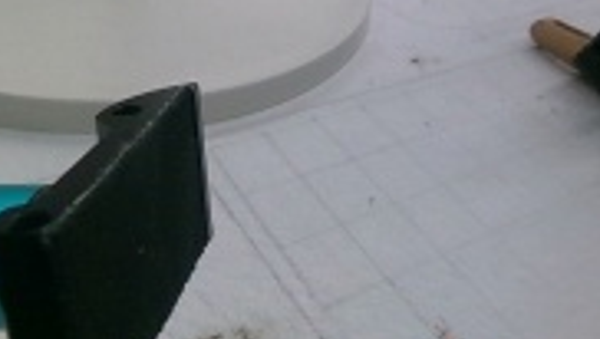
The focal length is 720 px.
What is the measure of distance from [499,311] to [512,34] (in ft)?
0.540

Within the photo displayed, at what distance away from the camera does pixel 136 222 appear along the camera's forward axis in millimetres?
87

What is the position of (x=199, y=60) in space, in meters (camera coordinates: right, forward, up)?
(-0.034, 0.254, 0.038)

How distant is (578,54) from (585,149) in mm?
40

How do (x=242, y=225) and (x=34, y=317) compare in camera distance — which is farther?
(x=242, y=225)

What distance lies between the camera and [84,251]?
0.247ft

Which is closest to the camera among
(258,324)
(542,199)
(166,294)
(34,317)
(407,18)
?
(34,317)

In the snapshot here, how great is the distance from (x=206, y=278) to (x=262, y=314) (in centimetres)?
1.9

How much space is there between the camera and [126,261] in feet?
0.276

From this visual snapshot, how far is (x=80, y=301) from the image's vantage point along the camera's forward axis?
2.92 inches

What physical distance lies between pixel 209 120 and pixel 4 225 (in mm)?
173

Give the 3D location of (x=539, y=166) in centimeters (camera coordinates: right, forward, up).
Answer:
(8.3, 24.1, 0.1)

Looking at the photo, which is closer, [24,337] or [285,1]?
[24,337]

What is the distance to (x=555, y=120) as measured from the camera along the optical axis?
0.265 m

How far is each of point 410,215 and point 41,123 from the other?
117 millimetres

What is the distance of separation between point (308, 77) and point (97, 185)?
190 mm

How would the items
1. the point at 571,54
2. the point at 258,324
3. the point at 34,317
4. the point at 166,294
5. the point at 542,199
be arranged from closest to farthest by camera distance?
the point at 34,317, the point at 166,294, the point at 258,324, the point at 542,199, the point at 571,54

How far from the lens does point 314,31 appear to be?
0.278 m

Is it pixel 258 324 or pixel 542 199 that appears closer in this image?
pixel 258 324

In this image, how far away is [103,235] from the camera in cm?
7.9

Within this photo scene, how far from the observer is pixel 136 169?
87mm

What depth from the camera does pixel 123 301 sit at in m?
0.084

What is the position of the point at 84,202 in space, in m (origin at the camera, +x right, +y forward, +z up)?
(-0.021, 0.075, -0.003)
